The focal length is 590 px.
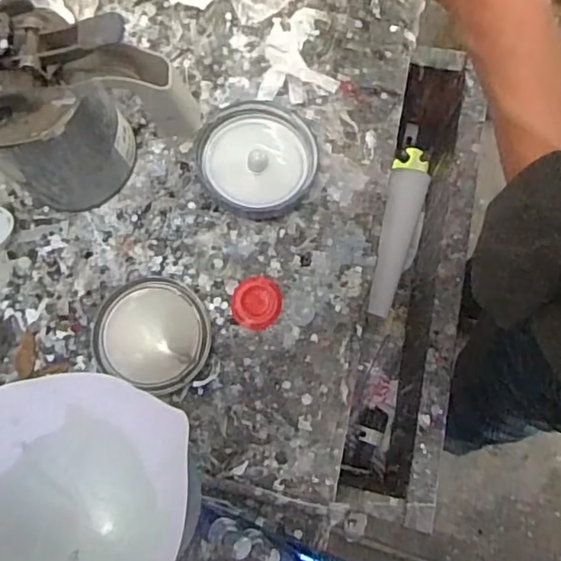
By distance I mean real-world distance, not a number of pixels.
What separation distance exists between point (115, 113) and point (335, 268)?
0.794 ft

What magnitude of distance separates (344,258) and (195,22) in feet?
0.896

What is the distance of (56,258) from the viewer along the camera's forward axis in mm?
528

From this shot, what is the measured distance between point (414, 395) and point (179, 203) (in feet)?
0.966

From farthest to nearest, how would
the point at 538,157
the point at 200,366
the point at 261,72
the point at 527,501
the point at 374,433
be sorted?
the point at 527,501, the point at 374,433, the point at 261,72, the point at 200,366, the point at 538,157

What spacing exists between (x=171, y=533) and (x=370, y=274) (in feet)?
1.132

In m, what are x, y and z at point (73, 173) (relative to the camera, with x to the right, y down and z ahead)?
(-0.180, -0.093, 0.517)

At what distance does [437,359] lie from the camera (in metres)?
0.565

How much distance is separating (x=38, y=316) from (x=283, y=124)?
0.894ft

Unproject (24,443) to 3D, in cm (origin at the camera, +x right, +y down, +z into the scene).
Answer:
(-11.4, 7.3, 26.4)

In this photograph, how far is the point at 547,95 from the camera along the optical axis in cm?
29.1

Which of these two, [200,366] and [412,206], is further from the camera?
[412,206]

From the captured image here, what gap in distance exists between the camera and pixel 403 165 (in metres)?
0.769

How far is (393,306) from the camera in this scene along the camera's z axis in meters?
0.740

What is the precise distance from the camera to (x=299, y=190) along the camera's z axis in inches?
20.09

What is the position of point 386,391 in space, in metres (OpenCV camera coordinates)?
(0.125, 0.132, 0.706)

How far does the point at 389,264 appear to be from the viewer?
28.64 inches

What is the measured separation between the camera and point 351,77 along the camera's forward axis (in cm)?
56.5

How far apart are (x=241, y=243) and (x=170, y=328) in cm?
9.6

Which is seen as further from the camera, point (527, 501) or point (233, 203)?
point (527, 501)

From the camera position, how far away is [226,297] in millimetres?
511

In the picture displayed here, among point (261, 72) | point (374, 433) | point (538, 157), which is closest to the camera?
point (538, 157)
